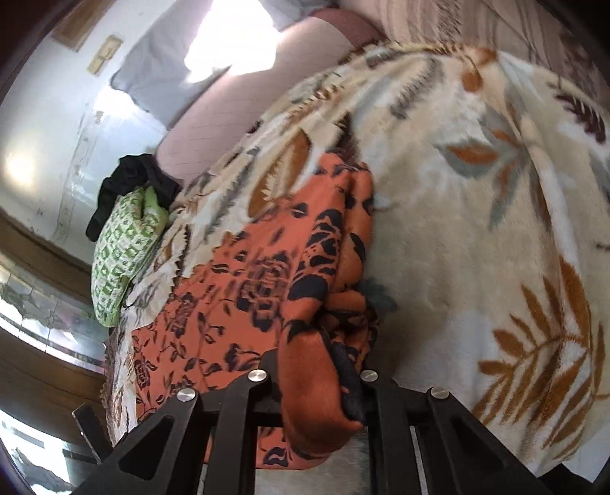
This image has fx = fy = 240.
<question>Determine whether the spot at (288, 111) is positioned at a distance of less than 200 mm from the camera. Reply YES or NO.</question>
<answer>NO</answer>
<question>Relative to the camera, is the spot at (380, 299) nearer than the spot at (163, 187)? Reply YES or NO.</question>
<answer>YES</answer>
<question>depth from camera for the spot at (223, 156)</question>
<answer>560 mm</answer>
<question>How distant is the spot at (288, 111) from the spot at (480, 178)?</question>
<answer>455 mm</answer>
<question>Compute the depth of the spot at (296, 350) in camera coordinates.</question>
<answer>85 mm</answer>
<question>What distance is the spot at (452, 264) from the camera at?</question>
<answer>146 mm</answer>
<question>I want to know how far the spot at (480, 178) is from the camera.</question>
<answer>154 mm</answer>
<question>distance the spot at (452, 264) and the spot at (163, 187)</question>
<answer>744 mm</answer>
